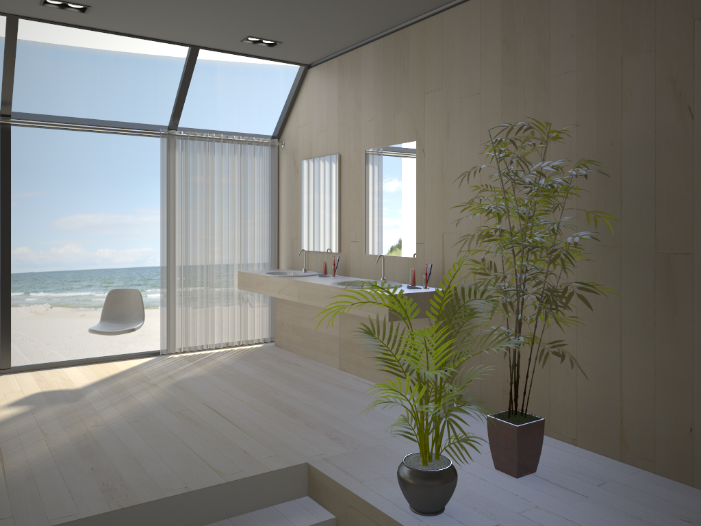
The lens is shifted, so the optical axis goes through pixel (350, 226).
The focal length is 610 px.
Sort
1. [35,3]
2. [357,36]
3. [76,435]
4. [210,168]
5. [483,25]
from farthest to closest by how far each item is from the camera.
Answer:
[210,168]
[357,36]
[35,3]
[483,25]
[76,435]

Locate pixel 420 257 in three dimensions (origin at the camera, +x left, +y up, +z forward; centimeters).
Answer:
(-52, -22, 445)

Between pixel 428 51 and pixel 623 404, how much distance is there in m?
2.66

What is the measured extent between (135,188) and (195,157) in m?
10.3

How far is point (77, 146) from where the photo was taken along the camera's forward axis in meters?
14.6

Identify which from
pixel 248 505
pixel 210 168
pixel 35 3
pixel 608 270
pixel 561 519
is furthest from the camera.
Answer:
pixel 210 168

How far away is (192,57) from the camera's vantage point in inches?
207

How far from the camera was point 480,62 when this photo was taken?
3955 mm

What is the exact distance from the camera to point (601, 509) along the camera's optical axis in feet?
8.56

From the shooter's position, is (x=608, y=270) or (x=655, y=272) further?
(x=608, y=270)

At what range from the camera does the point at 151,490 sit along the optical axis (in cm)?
279

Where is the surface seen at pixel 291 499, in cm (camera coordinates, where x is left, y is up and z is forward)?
(30, -138, 307)

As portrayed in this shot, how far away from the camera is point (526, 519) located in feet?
8.26

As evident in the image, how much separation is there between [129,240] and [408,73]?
40.1ft

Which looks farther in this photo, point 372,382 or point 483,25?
point 372,382

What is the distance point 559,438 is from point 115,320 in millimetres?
3638

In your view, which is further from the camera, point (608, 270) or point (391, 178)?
point (391, 178)

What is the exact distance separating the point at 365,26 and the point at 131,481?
349 cm

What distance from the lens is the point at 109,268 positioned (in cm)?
1497

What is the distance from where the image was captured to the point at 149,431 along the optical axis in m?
3.58

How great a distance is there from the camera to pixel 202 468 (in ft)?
9.96

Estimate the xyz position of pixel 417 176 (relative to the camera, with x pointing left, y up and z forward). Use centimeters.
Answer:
(-50, 37, 448)

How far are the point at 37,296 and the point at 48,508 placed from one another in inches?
518
